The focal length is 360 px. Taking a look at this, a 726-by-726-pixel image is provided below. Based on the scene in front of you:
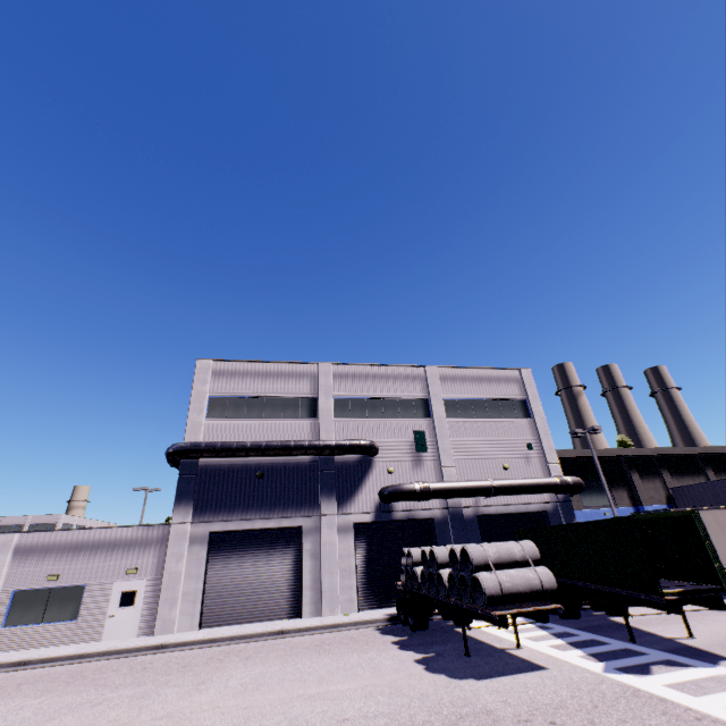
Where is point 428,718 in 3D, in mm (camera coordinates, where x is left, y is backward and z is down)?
(-1381, -7684, 7528)

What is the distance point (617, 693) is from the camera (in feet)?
26.8

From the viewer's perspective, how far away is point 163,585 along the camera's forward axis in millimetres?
18234

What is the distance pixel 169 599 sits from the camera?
18.0m

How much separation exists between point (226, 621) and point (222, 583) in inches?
66.7

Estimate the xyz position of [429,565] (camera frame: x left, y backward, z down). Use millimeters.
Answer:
(-2585, -14141, 7888)

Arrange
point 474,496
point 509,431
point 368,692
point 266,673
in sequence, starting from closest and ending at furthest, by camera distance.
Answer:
point 368,692, point 266,673, point 474,496, point 509,431

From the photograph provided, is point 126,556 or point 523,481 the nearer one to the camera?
point 126,556

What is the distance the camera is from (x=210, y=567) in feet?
63.6

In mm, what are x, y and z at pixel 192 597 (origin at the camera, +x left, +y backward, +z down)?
(8664, -18422, 11888)

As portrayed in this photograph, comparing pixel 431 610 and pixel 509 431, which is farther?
pixel 509 431

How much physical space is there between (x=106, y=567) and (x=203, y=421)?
8444 mm

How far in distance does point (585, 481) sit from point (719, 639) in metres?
28.7

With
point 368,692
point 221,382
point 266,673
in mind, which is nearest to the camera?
point 368,692

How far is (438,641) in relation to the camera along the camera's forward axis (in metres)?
13.6

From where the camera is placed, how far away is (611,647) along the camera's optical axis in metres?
11.4

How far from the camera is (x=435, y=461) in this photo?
2423 cm

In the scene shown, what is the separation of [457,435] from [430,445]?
2.24 meters

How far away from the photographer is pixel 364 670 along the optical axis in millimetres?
10977

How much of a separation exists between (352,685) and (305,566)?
1081 centimetres

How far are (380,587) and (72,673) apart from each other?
13759 millimetres

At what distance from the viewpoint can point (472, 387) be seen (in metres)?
27.5

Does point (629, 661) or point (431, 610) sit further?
point (431, 610)
